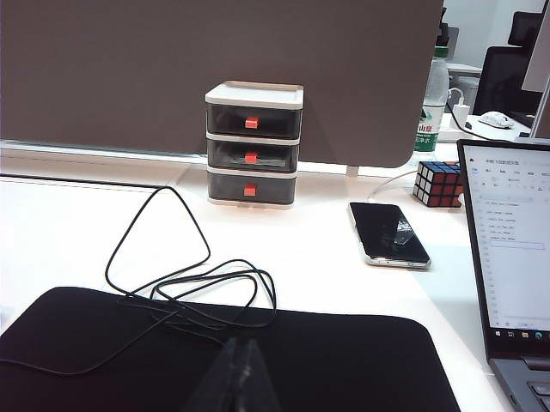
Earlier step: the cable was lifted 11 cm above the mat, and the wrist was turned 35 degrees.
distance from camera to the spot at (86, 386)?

27.4 centimeters

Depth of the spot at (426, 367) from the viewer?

30.9 centimeters

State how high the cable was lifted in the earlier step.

The cable was lifted 11 cm above the mat.

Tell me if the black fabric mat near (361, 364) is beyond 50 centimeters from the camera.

no

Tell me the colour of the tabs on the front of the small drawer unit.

Orange-red

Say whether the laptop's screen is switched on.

Yes, it is on.

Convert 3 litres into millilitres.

3 litres is 3000 millilitres.

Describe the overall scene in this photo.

A white desk holds a dark mat with a loosely coiled black cable on it, and a small three-drawer organizer stands behind. A phone, a puzzle cube and an open laptop are on the right. A dark brown partition runs along the back, with a bottle and part of another workspace visible beyond it.

